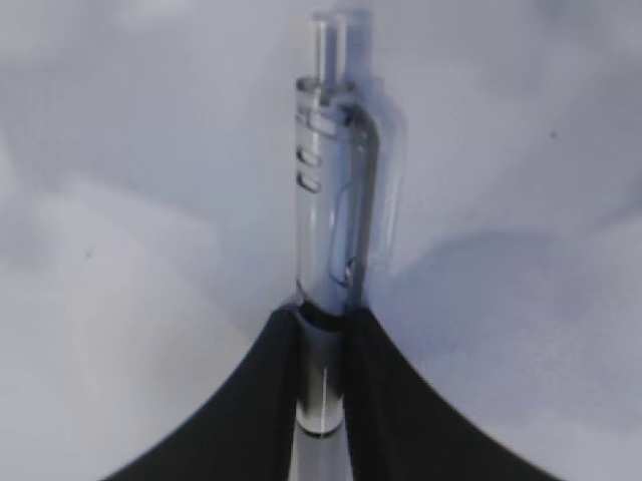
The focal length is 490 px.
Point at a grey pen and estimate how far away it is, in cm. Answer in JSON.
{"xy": [337, 139], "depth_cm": 9.0}
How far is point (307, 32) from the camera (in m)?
0.087
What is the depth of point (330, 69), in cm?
8.8
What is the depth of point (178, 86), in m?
0.094
